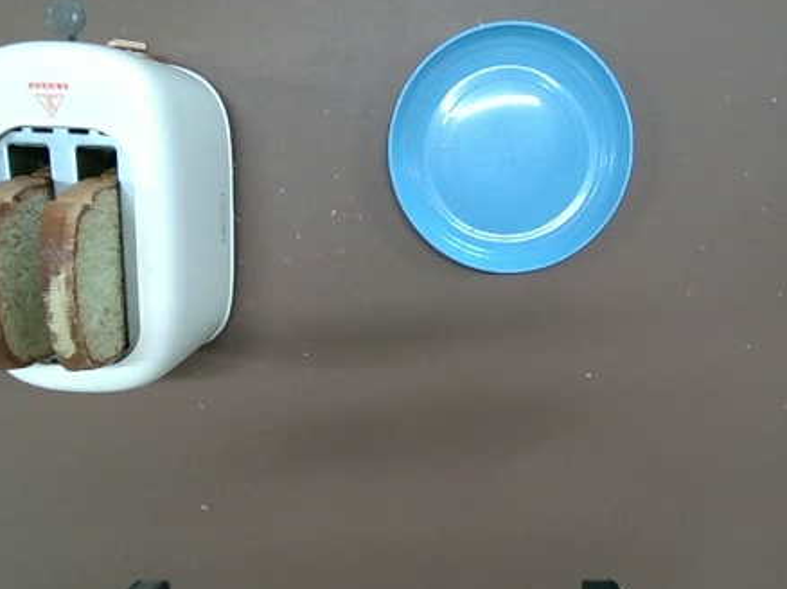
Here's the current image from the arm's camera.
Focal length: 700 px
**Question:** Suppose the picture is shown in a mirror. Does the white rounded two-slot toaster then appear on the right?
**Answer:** yes

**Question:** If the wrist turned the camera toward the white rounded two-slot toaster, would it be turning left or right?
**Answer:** left

